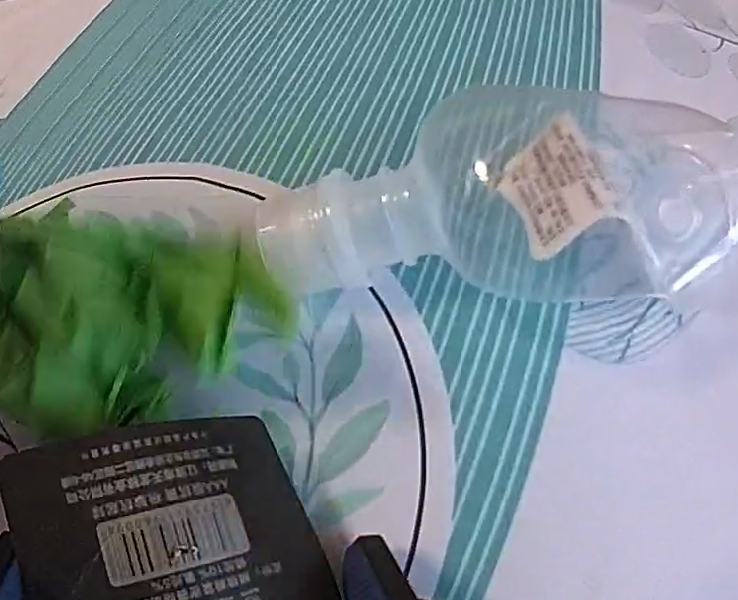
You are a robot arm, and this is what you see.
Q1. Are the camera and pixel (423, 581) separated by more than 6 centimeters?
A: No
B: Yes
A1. B: Yes

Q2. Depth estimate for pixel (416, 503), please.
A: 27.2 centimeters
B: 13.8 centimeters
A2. B: 13.8 centimeters

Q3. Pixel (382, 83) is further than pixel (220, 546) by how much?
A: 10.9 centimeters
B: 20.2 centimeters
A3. A: 10.9 centimeters

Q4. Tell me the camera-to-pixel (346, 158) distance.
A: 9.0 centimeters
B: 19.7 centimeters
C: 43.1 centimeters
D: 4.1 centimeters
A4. B: 19.7 centimeters

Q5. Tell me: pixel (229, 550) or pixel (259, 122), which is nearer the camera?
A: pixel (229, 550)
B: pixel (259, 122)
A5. A: pixel (229, 550)

